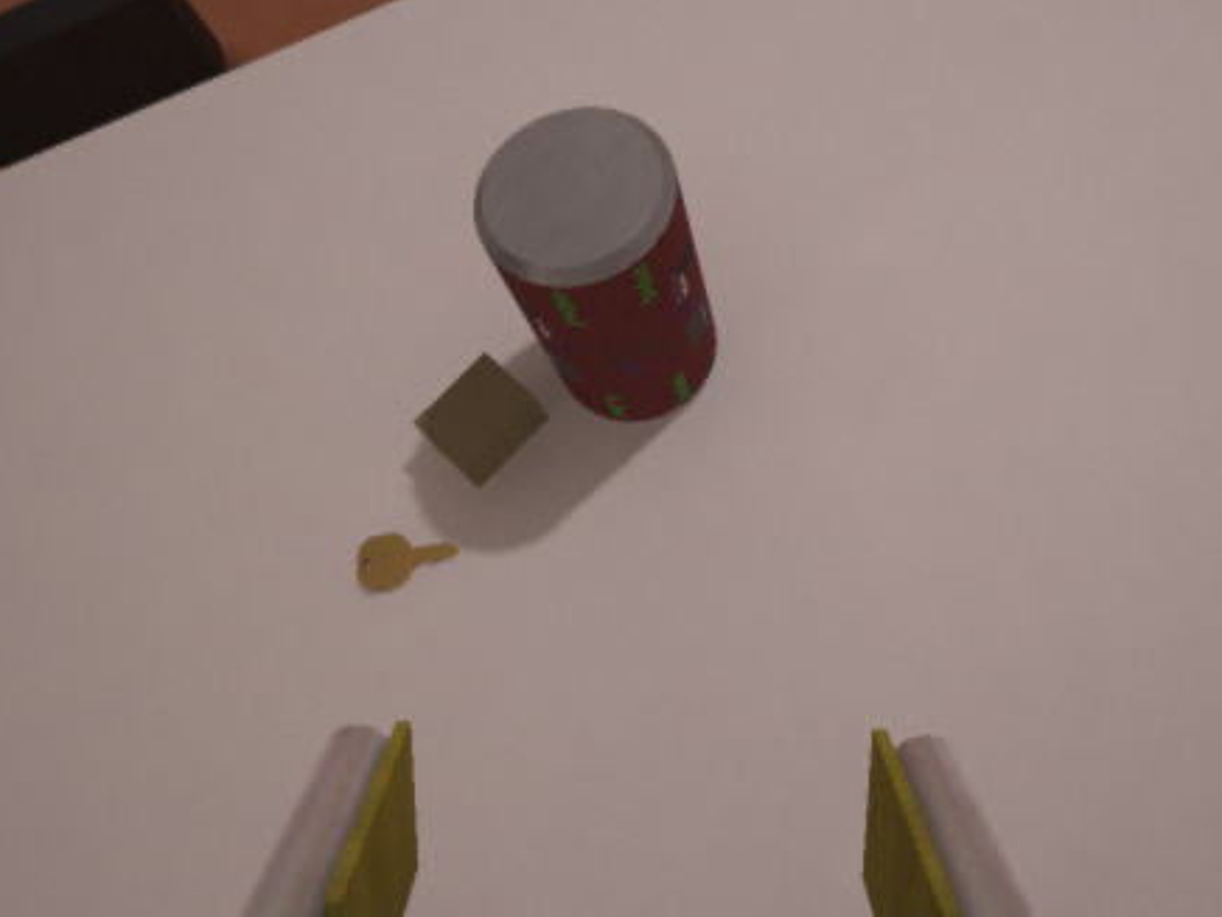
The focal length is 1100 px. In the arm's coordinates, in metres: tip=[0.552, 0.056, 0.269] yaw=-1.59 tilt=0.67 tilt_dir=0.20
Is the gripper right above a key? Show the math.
Key: at (396, 559)
Going straight down, the gripper lands at: (776, 843)
Offset right in the image ~ -0.145 m
Offset up in the image ~ 0.103 m
Image right, in the arm's axes = (cos(yaw), sin(yaw)) = (cos(-1.59), sin(-1.59)) = (-0.019, -1.000)
Image up, in the arm's axes = (-sin(yaw), cos(yaw)) = (1.000, -0.019)
Move = offset right * image right + offset up * image up = -0.145 * (-0.019, -1.000) + 0.103 * (1.000, -0.019) = (0.106, 0.143) m
New position = tip + move = (0.552, 0.056) + (0.106, 0.143) = (0.658, 0.199) m
Distance to move = sqrt(0.106**2 + 0.143**2) = 0.178 m
Lined up (within 0.02 m)? 0.178 >= 0.02, so no
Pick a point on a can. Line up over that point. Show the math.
Can: at (601, 259)
Going straight down, the gripper lands at: (776, 843)
Offset right in the image ~ -0.038 m
Offset up in the image ~ 0.161 m
Image right, in the arm's axes = (cos(yaw), sin(yaw)) = (cos(-1.59), sin(-1.59)) = (-0.019, -1.000)
Image up, in the arm's axes = (-sin(yaw), cos(yaw)) = (1.000, -0.019)
Move = offset right * image right + offset up * image up = -0.038 * (-0.019, -1.000) + 0.161 * (1.000, -0.019) = (0.162, 0.035) m
New position = tip + move = (0.552, 0.056) + (0.162, 0.035) = (0.714, 0.091) m
Distance to move = sqrt(0.162**2 + 0.035**2) = 0.166 m
Already lined up (within 0.02 m)? 0.166 >= 0.02, so no
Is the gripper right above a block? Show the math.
Block: at (483, 419)
Going straight down, the gripper lands at: (776, 843)
Offset right in the image ~ -0.105 m
Offset up in the image ~ 0.153 m
Image right, in the arm's axes = (cos(yaw), sin(yaw)) = (cos(-1.59), sin(-1.59)) = (-0.019, -1.000)
Image up, in the arm's axes = (-sin(yaw), cos(yaw)) = (1.000, -0.019)
Move = offset right * image right + offset up * image up = -0.105 * (-0.019, -1.000) + 0.153 * (1.000, -0.019) = (0.155, 0.102) m
New position = tip + move = (0.552, 0.056) + (0.155, 0.102) = (0.707, 0.158) m
Distance to move = sqrt(0.155**2 + 0.102**2) = 0.186 m
Lined up (within 0.02 m)? 0.186 >= 0.02, so no
